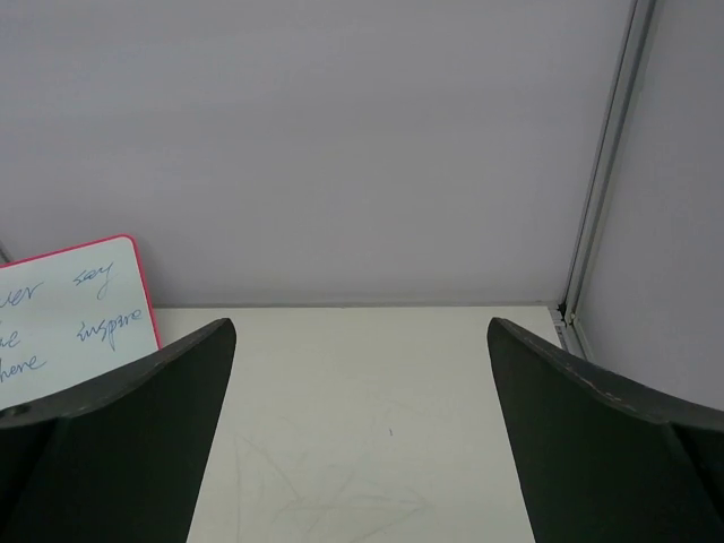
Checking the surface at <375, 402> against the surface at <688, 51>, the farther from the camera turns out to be the surface at <375, 402>.
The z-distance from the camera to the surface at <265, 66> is 26.5 in.
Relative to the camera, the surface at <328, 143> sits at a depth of 29.1 in.
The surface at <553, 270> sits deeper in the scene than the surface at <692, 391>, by 14.0 in.
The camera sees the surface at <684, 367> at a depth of 20.4 in.
